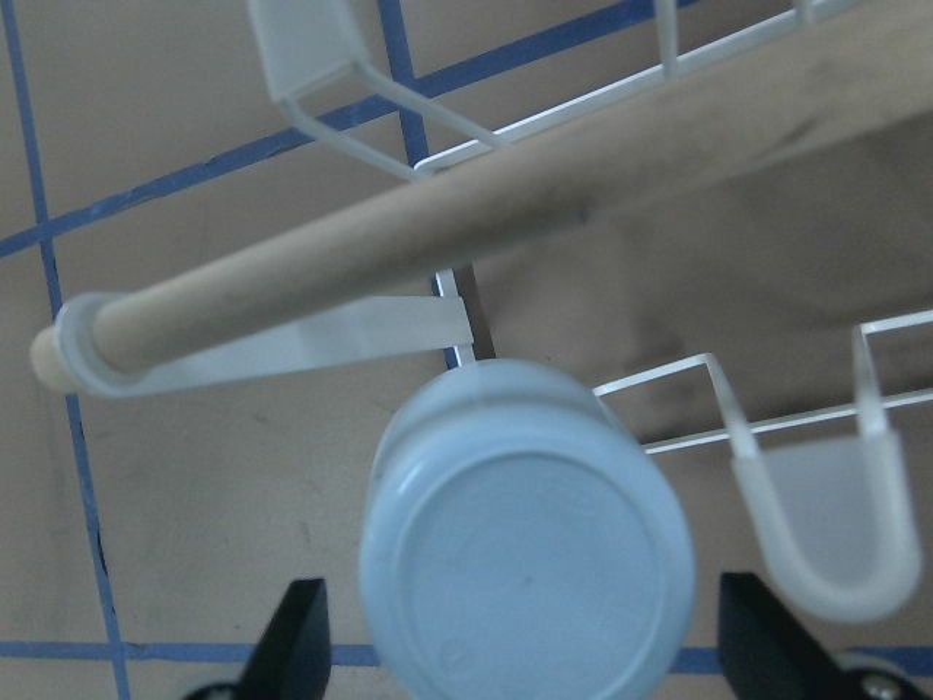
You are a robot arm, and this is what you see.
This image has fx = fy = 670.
Q: how far do my fingers have to go to hit the wooden rod, each way
a) right 0.029 m, down 0.096 m and back 0.080 m
b) left 0.029 m, down 0.096 m and back 0.080 m
c) right 0.029 m, up 0.096 m and back 0.080 m
d) left 0.029 m, up 0.096 m and back 0.080 m
A: c
